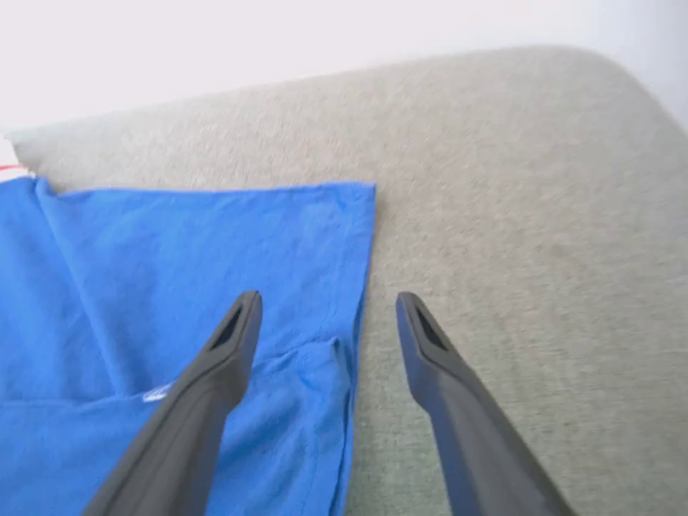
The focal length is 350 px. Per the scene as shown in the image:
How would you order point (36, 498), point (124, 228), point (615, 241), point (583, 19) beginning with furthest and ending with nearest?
point (583, 19), point (124, 228), point (615, 241), point (36, 498)

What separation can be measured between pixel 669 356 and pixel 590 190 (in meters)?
0.10

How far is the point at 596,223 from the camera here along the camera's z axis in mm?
205

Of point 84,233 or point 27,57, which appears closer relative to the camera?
point 84,233

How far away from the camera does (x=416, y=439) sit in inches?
6.17

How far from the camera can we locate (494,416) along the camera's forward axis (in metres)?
0.07

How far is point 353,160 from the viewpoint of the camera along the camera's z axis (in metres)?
0.25

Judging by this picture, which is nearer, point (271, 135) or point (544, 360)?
point (544, 360)

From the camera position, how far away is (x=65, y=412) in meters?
0.17

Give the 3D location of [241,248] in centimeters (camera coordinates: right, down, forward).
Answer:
(-6.3, -0.6, 21.6)

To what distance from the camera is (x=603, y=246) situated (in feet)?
0.65

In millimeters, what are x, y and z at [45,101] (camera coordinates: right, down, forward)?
(-446, -234, 492)

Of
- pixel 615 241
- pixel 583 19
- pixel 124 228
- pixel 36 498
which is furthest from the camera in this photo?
pixel 583 19

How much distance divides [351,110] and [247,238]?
145 millimetres

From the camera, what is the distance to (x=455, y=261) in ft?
0.65

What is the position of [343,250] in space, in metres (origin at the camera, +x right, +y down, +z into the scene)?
(0.000, -0.004, 0.205)

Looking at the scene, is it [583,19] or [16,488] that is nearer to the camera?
[16,488]

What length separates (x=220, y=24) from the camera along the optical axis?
40.9 centimetres

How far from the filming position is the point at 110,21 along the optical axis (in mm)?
401

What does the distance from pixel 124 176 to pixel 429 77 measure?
10.69 inches

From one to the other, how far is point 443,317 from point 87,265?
0.739 feet

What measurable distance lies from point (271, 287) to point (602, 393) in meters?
0.17

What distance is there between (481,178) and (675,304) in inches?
4.75
